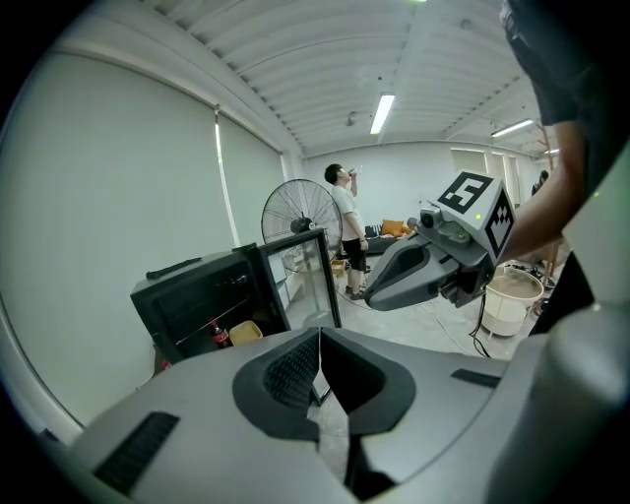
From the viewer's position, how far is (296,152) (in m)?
3.33

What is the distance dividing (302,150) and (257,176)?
94.60 inches

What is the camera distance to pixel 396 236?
3191 mm

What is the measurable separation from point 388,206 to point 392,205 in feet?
0.36

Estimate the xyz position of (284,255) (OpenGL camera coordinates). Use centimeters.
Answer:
(-13.5, -1.1, -60.3)

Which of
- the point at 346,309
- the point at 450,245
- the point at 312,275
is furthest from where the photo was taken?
the point at 346,309

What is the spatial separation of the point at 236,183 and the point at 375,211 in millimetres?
3289

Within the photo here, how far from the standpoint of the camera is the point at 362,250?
5.177 ft

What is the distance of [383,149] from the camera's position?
10.785ft

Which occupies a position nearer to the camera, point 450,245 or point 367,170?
point 450,245

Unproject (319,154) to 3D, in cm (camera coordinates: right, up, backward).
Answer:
(4.9, 270.3, -362.1)

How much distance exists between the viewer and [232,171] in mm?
1521

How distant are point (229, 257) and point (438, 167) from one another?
194.46 inches

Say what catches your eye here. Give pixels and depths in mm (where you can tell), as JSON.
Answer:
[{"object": "yellow container", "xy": [245, 333], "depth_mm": 595}, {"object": "person", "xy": [346, 226], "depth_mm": 1508}, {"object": "fan", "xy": [295, 213]}]

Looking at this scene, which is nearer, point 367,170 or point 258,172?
point 258,172

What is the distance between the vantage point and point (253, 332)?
60.2 cm

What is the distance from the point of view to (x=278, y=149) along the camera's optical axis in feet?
8.94

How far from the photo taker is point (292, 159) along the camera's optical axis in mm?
3041
